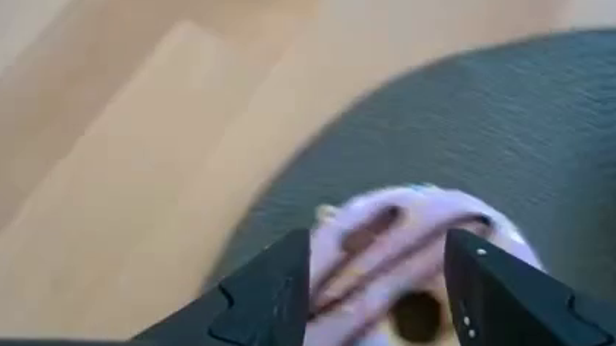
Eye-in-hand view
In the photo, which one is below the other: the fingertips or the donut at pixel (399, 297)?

the donut at pixel (399, 297)

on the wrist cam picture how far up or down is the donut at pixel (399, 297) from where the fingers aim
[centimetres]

down: 3.8 centimetres

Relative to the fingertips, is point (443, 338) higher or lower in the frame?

lower

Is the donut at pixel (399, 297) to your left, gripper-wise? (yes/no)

no

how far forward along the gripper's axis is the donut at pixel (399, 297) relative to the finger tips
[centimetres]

about 3.7 centimetres

